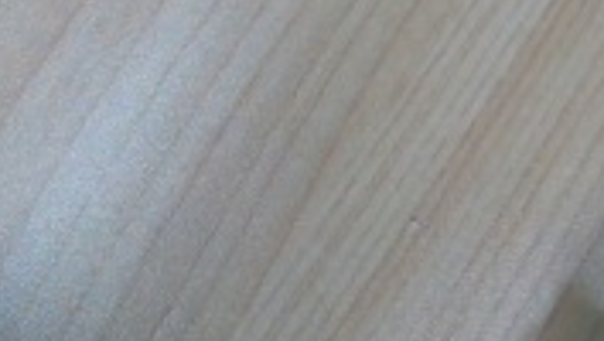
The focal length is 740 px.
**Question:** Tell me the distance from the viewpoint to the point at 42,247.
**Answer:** Its depth is about 9.8 cm.

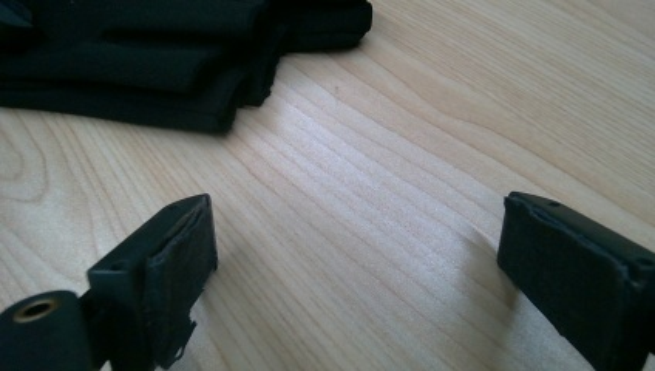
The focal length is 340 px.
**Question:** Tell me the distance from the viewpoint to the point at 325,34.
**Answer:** Its depth is about 14.0 cm.

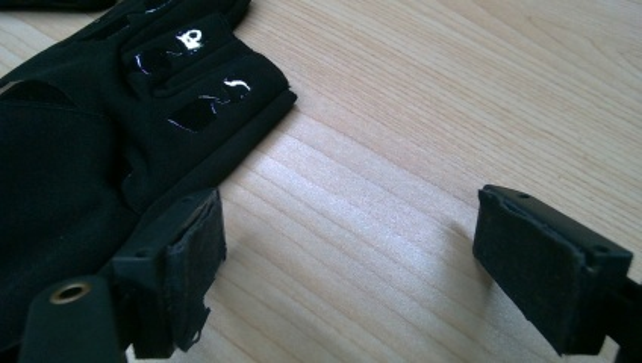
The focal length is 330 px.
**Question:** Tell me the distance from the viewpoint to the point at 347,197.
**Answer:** Its depth is about 11.3 cm.

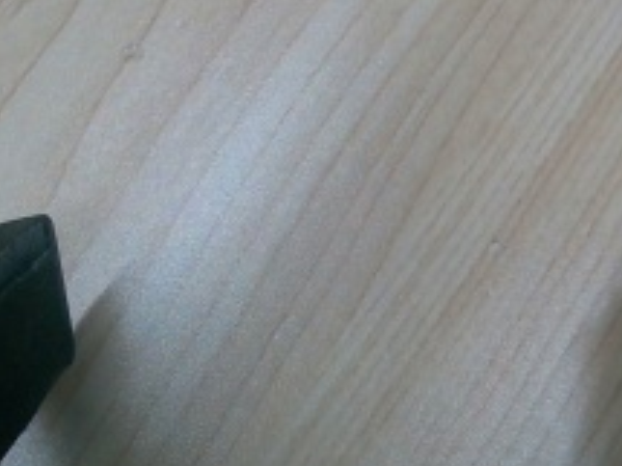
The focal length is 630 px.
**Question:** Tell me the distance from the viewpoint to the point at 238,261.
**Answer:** Its depth is about 10.2 cm.

